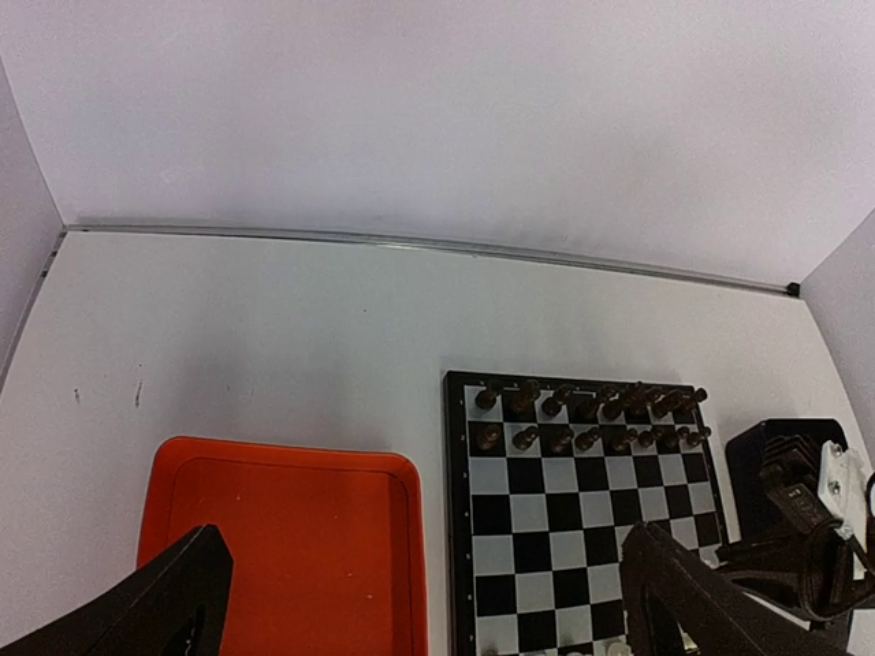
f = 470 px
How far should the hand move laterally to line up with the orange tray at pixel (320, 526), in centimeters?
7.8 centimetres left
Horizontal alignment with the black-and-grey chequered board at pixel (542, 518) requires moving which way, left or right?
right
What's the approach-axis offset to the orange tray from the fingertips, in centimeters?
16.1 centimetres
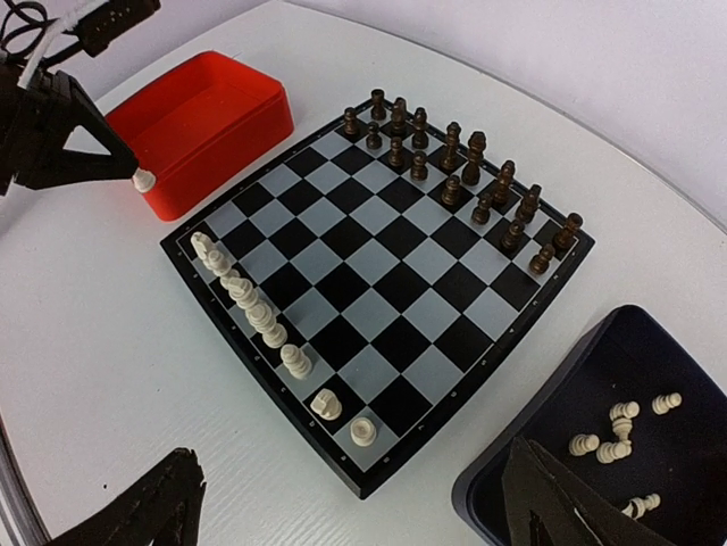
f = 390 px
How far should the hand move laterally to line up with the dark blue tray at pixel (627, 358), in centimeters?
22.5 centimetres right
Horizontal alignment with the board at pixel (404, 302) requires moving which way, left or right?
right
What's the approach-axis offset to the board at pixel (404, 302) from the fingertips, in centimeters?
18.7 centimetres
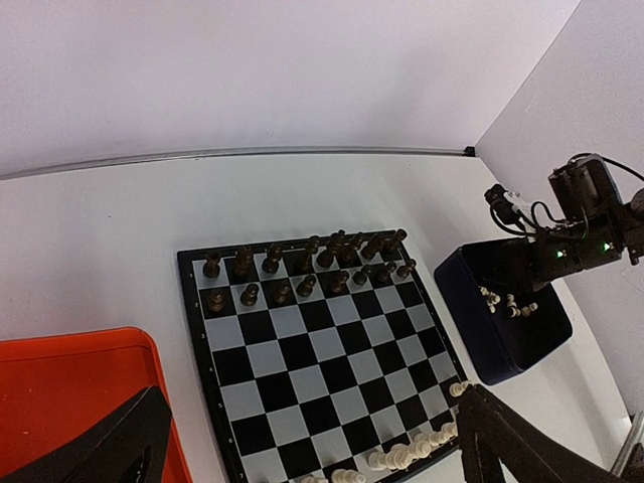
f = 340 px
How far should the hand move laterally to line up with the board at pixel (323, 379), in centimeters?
1.0 centimetres right
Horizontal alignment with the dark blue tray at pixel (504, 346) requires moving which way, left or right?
right
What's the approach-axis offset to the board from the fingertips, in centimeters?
15.5 centimetres
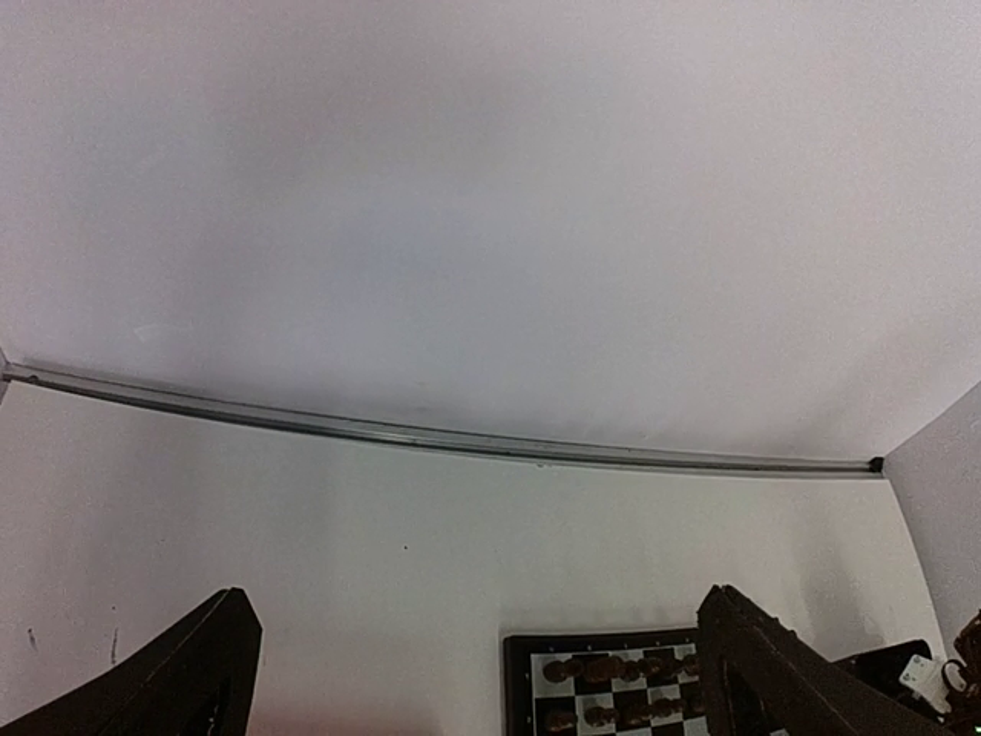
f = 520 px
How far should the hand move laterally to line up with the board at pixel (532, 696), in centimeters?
3.9 centimetres right
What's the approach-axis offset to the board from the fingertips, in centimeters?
11.7 centimetres
